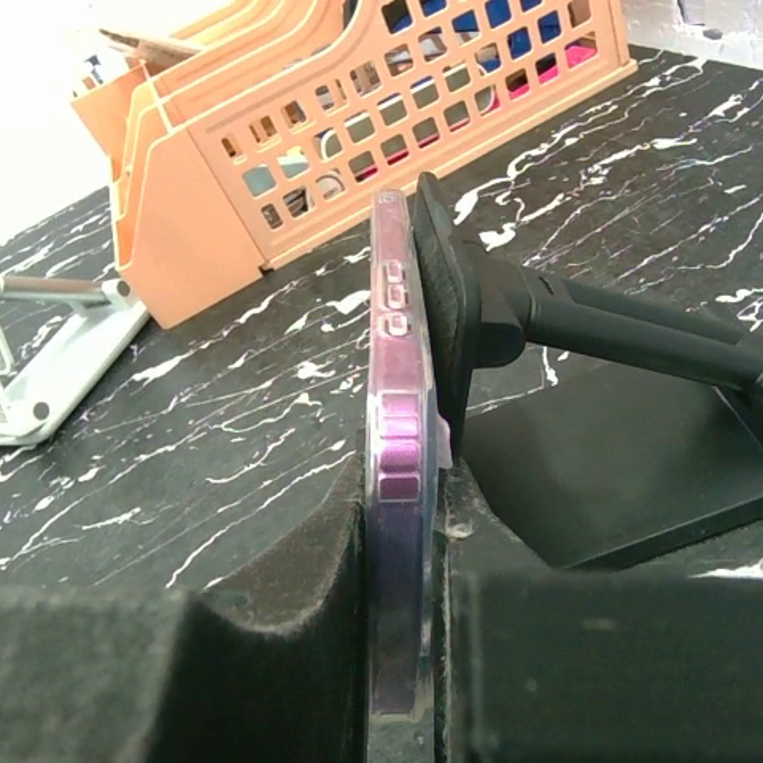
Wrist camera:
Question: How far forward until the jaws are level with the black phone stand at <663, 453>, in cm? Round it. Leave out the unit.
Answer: 3

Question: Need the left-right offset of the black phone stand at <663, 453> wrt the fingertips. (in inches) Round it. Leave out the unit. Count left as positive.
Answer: -3

